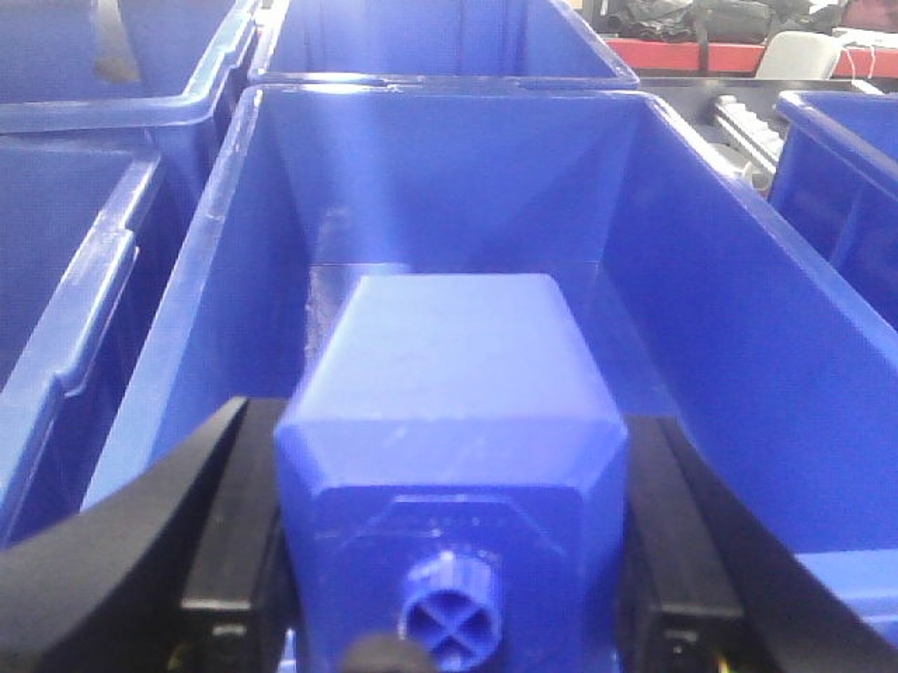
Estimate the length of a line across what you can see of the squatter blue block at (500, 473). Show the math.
Actual size ≈ 4.2 cm
Edge pixels: (279, 473), (623, 473)
Size in pixels = 623 − 279 = 344 px
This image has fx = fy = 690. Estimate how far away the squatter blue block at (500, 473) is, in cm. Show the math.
Depth = focal length × actual size / size in pixels = 690 × 4.2 / 344 = 8.4 cm
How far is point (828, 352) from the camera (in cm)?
36.6
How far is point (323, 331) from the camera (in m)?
0.568
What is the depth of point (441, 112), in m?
0.581
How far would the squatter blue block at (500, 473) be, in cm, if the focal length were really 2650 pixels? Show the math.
Depth = focal length × actual size / size in pixels = 2650 × 4.2 / 344 = 32.4 cm
